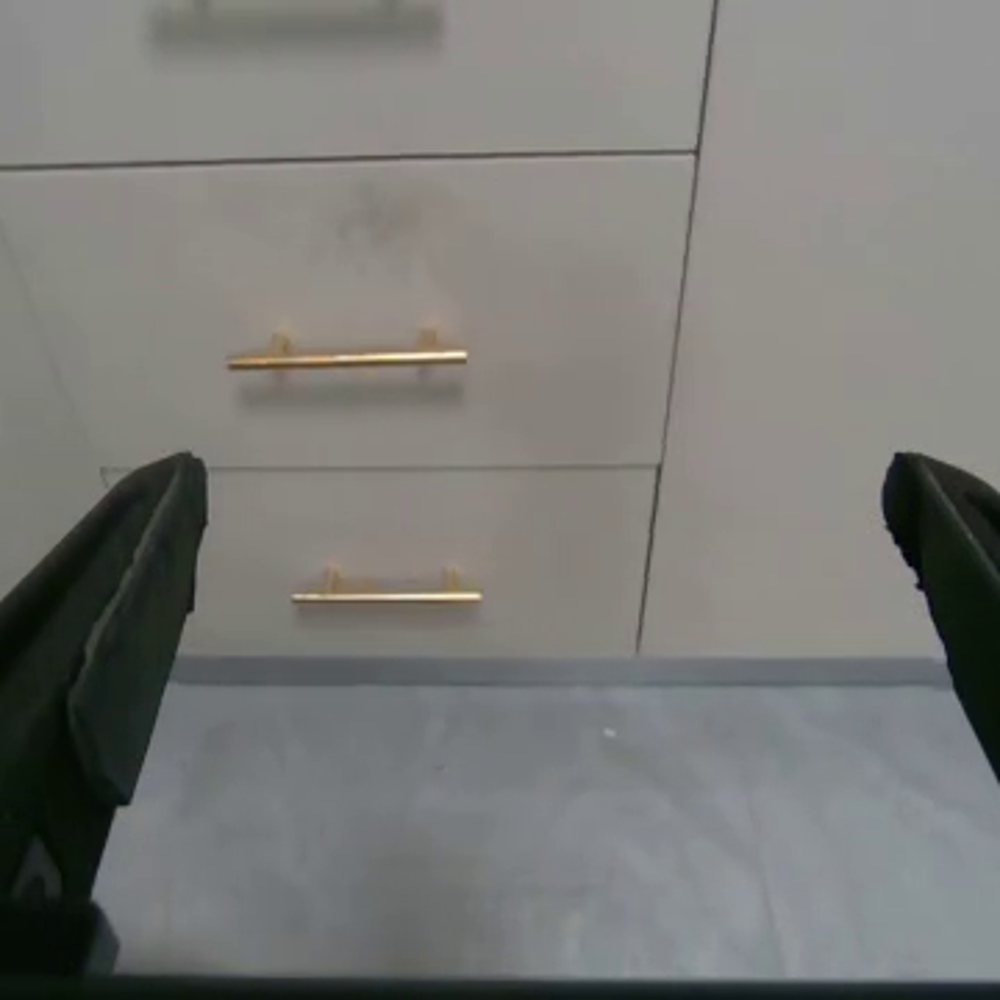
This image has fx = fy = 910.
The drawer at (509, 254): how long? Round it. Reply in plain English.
It's about 42 cm long.
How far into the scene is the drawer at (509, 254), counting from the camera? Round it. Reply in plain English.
About 56 cm from the camera.
